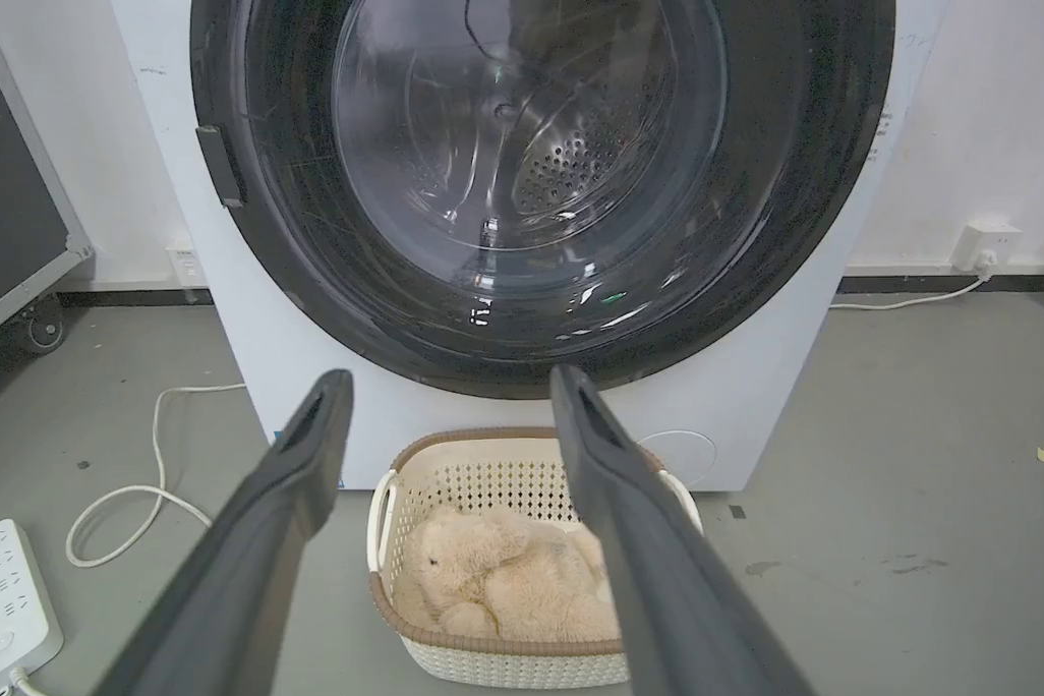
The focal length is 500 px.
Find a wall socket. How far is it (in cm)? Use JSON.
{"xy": [992, 237], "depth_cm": 93.4}
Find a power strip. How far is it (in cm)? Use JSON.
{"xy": [6, 634], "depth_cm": 53.8}
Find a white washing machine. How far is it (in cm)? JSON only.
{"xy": [508, 186], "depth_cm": 46.0}
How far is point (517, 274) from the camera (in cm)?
49.7
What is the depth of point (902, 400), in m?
0.80
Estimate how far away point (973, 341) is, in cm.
90.6
